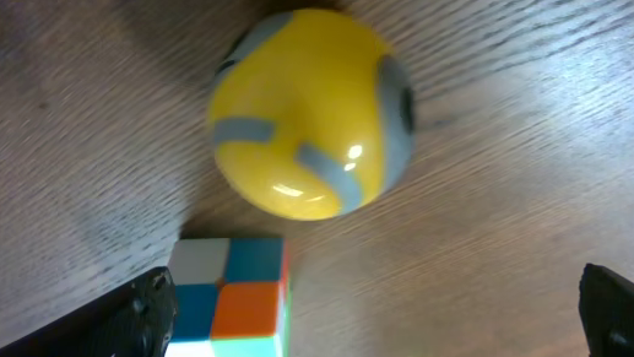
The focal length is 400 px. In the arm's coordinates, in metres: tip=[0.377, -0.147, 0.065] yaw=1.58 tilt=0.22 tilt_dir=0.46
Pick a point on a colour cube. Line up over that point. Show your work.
Colour cube: pixel (228, 271)
Where the gripper would land: (350, 122)
Error right in the image: about -0.056 m
Error up in the image: about -0.061 m
Image right, in the arm's axes = (cos(yaw), sin(yaw)) = (cos(1.58), sin(1.58)) = (-0.009, 1.000)
Image up, in the arm's axes = (-sin(yaw), cos(yaw)) = (-1.000, -0.009)
Move = error right * image right + error up * image up = -0.056 * (-0.009, 1.000) + (-0.061) * (-1.000, -0.009) = (0.062, -0.055) m
Goal = tip + move = (0.377, -0.147) + (0.062, -0.055) = (0.439, -0.202) m
Distance to move = sqrt(0.062^2 + (-0.055)^2) = 0.083 m
Lined up already (within 0.02 m)? 0.083 >= 0.02, so no
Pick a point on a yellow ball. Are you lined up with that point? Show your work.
Yellow ball: pixel (310, 112)
Where the gripper would land: (350, 122)
Error right in the image: about -0.011 m
Error up in the image: about 0.038 m
Image right, in the arm's axes = (cos(yaw), sin(yaw)) = (cos(1.58), sin(1.58)) = (-0.009, 1.000)
Image up, in the arm's axes = (-sin(yaw), cos(yaw)) = (-1.000, -0.009)
Move = error right * image right + error up * image up = -0.011 * (-0.009, 1.000) + 0.038 * (-1.000, -0.009) = (-0.038, -0.011) m
Goal = tip + move = (0.377, -0.147) + (-0.038, -0.011) = (0.339, -0.158) m
Distance to move = sqrt((-0.038)^2 + (-0.011)^2) = 0.040 m
Lined up (within 0.02 m)? 0.040 >= 0.02, so no
